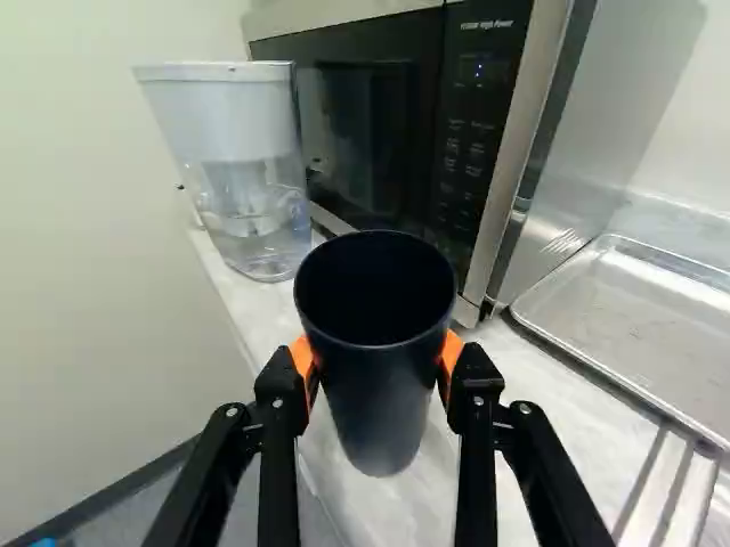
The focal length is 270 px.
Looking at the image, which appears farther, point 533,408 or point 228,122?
point 228,122

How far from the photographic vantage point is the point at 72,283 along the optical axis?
0.56 m

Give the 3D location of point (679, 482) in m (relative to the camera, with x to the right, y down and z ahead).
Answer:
(0.240, 0.156, 0.204)

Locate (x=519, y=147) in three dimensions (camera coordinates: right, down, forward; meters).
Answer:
(0.098, -0.094, 0.183)

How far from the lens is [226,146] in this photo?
0.29m

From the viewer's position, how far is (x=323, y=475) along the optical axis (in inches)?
8.65

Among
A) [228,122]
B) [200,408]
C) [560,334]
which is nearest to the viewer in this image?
[228,122]

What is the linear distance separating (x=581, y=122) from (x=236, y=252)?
1.345ft

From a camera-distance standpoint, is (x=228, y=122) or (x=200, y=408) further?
(x=200, y=408)

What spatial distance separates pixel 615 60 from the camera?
190 millimetres

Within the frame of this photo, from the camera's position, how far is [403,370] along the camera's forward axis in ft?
0.38

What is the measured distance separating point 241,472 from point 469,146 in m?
0.25

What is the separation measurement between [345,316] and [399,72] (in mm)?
216

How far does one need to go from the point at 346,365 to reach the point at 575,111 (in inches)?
9.10

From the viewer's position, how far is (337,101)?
319mm

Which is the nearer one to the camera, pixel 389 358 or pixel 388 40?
pixel 389 358

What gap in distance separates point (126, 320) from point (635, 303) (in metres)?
1.01

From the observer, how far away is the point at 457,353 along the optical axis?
145 millimetres

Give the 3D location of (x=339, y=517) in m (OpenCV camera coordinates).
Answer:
(-0.027, 0.173, 0.202)

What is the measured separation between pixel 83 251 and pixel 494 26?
2.527ft

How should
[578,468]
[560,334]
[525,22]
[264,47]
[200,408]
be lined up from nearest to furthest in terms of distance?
1. [525,22]
2. [578,468]
3. [560,334]
4. [264,47]
5. [200,408]

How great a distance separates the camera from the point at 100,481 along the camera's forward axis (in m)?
0.87

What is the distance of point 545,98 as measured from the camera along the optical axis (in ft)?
0.53
